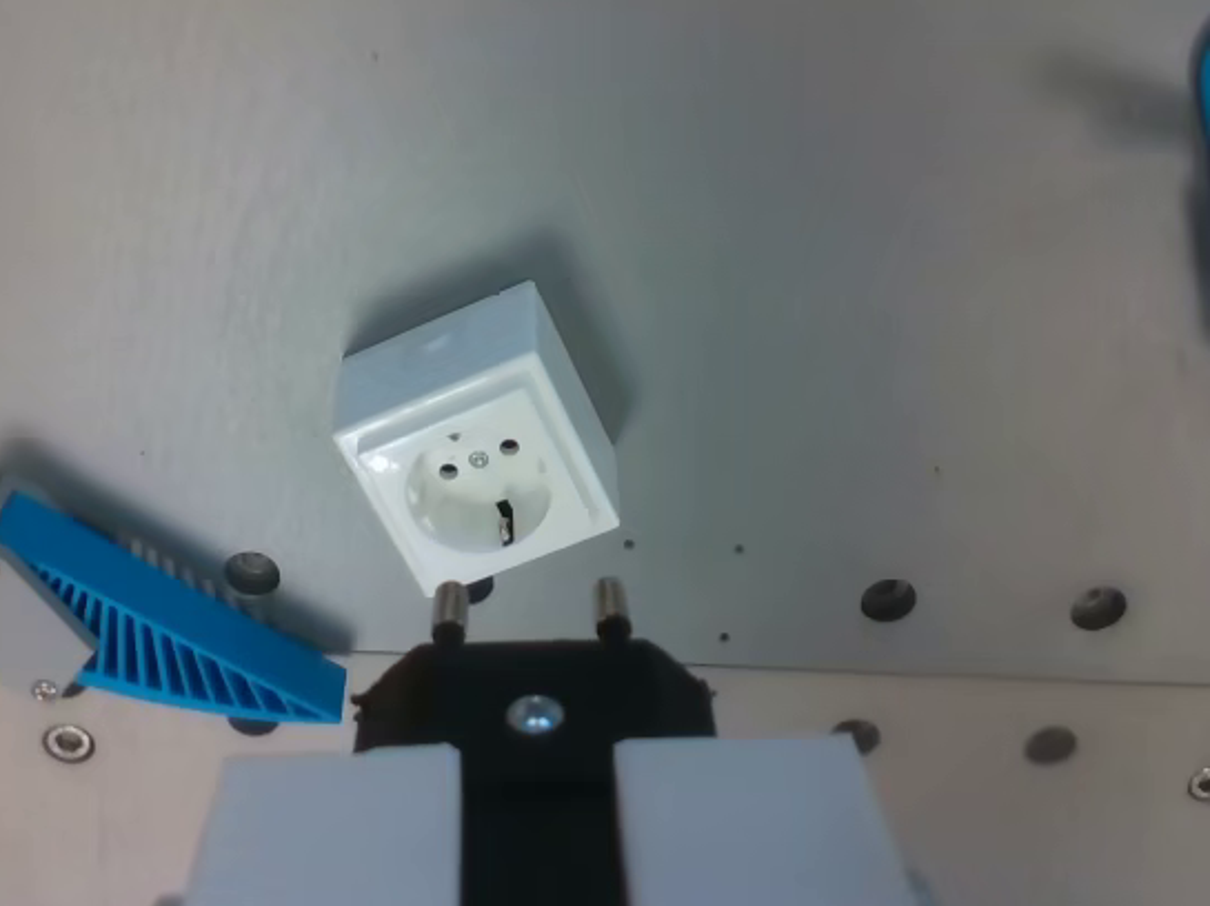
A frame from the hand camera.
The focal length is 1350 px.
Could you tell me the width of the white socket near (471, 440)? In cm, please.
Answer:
roughly 7.0 centimetres
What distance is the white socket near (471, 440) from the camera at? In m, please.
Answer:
roughly 0.376 metres
